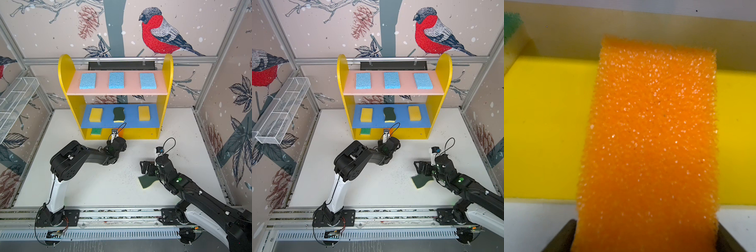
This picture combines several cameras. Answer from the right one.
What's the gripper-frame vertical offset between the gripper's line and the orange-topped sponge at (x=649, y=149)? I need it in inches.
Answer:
About 1.5 inches up.
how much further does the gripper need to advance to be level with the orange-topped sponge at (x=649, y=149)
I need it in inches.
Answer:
The orange-topped sponge at (x=649, y=149): 0.4 inches.
